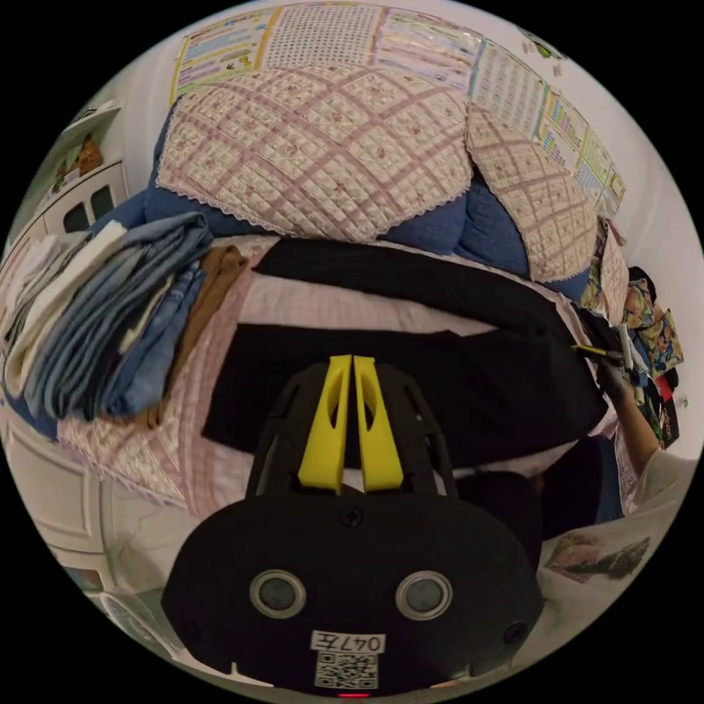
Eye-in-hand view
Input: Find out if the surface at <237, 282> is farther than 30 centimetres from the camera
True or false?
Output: true
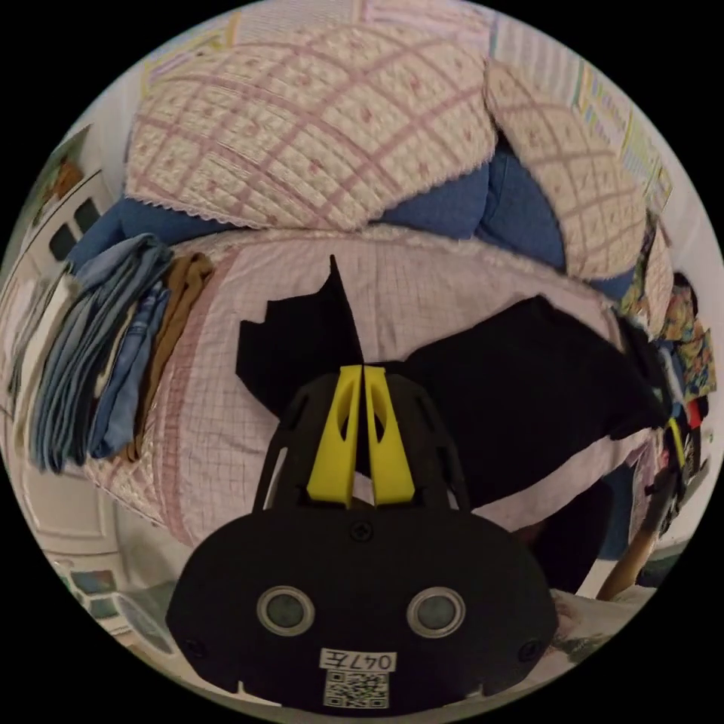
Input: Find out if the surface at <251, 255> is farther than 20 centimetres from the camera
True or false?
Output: true
